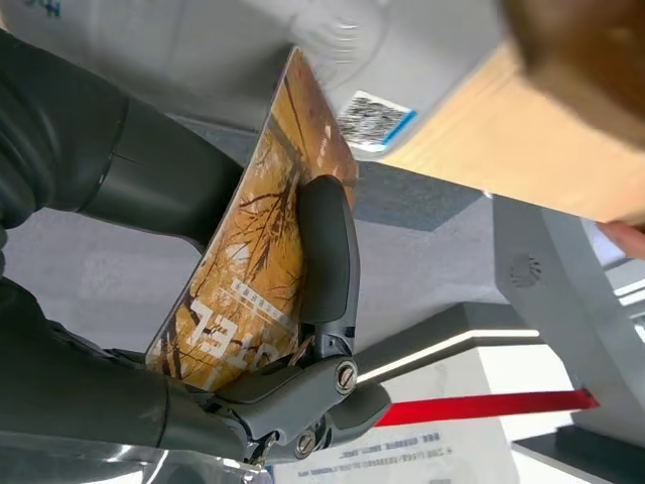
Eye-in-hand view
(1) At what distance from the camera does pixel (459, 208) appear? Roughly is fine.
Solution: around 174 centimetres
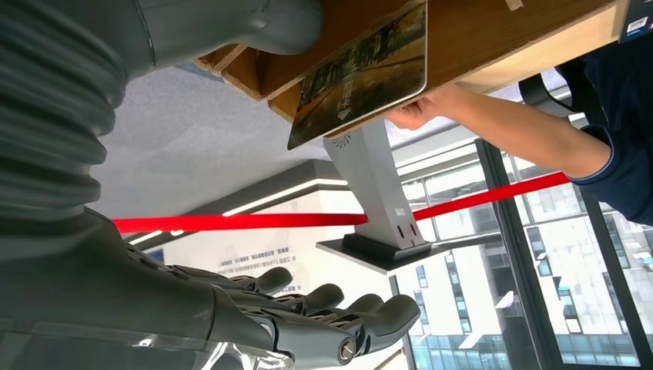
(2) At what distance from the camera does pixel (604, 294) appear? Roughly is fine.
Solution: around 242 centimetres
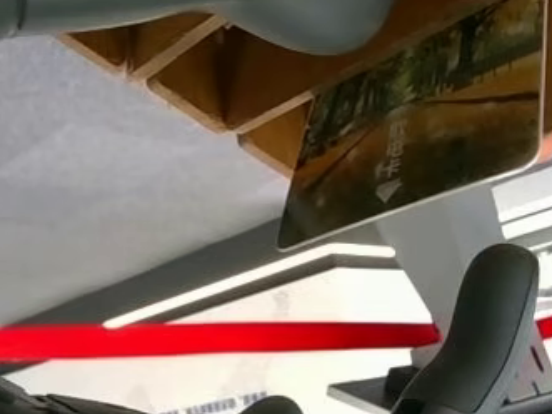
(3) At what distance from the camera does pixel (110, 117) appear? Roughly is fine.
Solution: around 221 centimetres
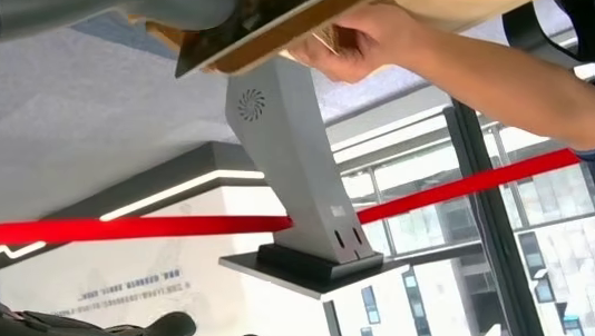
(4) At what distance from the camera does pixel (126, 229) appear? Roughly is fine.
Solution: around 90 centimetres
